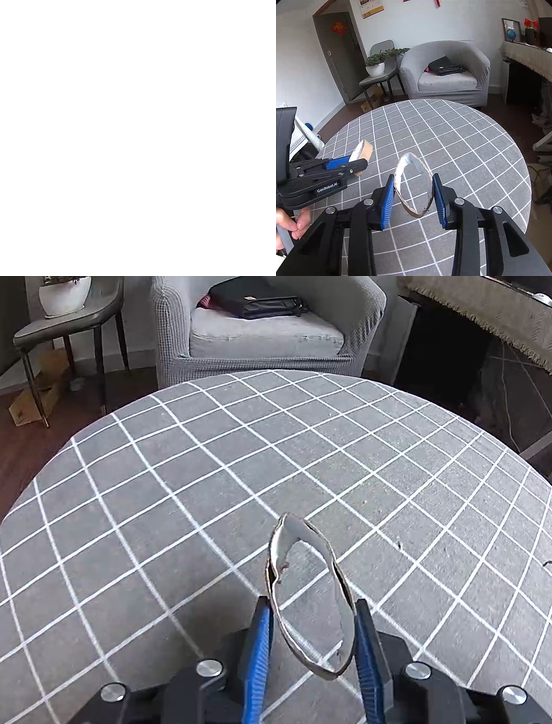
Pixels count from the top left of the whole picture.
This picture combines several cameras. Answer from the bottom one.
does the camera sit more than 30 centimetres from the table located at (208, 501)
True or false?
false
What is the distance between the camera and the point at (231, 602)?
15 centimetres
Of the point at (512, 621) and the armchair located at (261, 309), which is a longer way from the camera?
the armchair located at (261, 309)
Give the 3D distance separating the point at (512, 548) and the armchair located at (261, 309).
105 centimetres
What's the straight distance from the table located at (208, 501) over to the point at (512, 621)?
20 centimetres
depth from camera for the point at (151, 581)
16 centimetres
